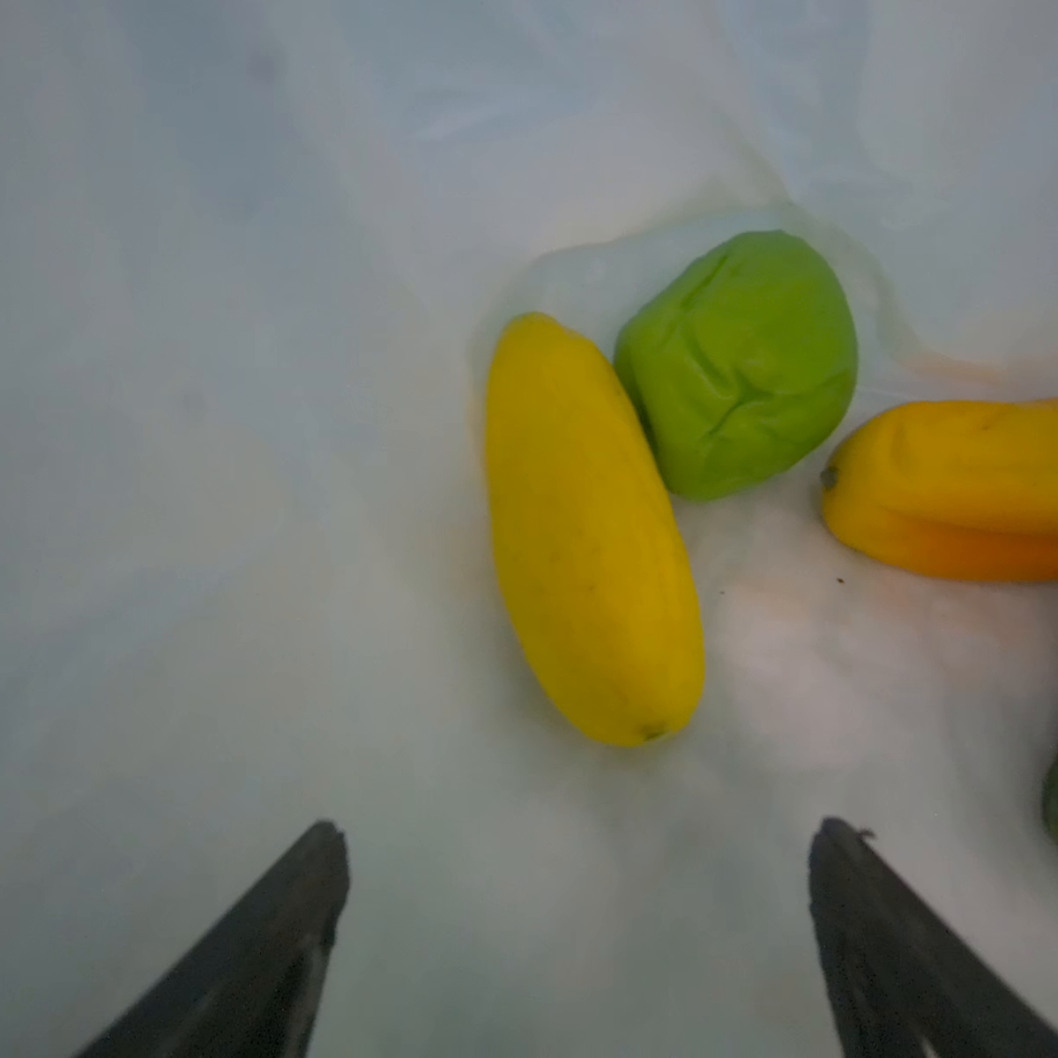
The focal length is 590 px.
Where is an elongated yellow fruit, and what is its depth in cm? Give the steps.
Pixel: (590, 553)
Edges: (494, 556), (669, 501)
Apparent size = sqrt((669 - 494)^2 + (556 - 501)^2) = 183 px
Physical size ≈ 4.9 cm
Distance = focal length * physical size / apparent size = 590 * 4.9 / 183 = 15.8 cm
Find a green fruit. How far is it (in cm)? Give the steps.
Pixel: (736, 350)
Edges: (635, 408), (850, 314)
Apparent size = sqrt((850 - 635)^2 + (408 - 314)^2) = 235 px
Physical size ≈ 6.5 cm
Distance = focal length * physical size / apparent size = 590 * 6.5 / 235 = 16.3 cm
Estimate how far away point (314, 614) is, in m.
0.19
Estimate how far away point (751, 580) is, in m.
0.19
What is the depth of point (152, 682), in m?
0.17
